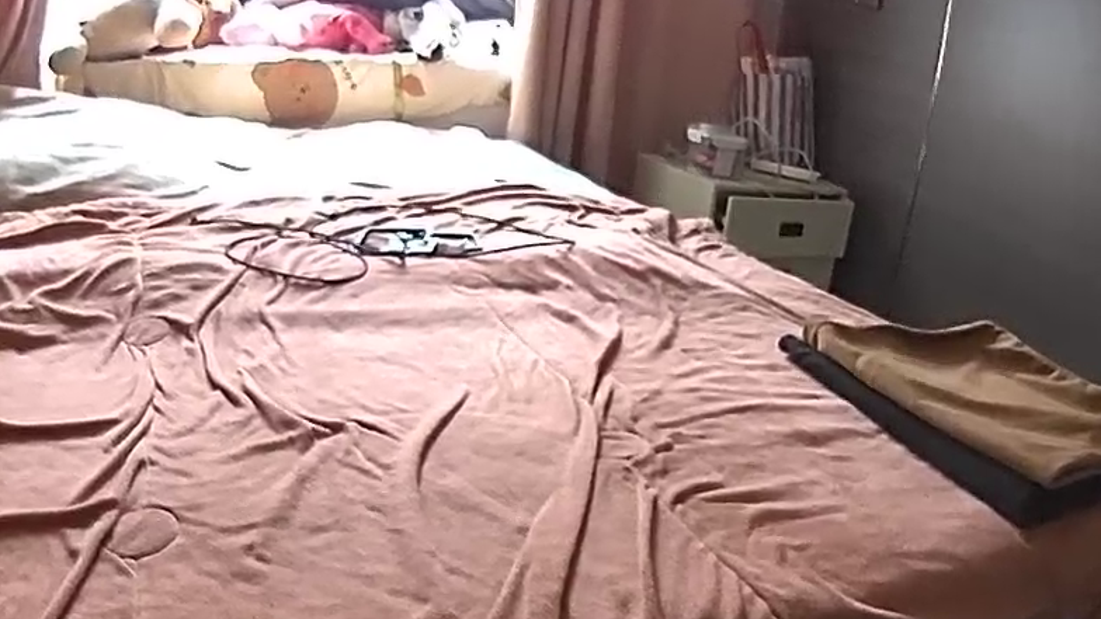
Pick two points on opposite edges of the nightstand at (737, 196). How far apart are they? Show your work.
Real span ≈ 52.9 cm
Opposite edges: (644, 156), (845, 243)
Span in the image = √((845 - 644)² + (243 - 156)²) = 219 px
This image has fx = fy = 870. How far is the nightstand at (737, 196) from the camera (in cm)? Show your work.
Depth = focal length · real span / span in the image = 870 · 52.9 / 219 = 210.2 cm
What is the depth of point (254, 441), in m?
0.591
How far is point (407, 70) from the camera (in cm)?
189.4
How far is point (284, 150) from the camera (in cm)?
153.2
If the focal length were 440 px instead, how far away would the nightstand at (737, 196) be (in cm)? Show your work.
Depth = focal length · real span / span in the image = 440 · 52.9 / 219 = 106.3 cm
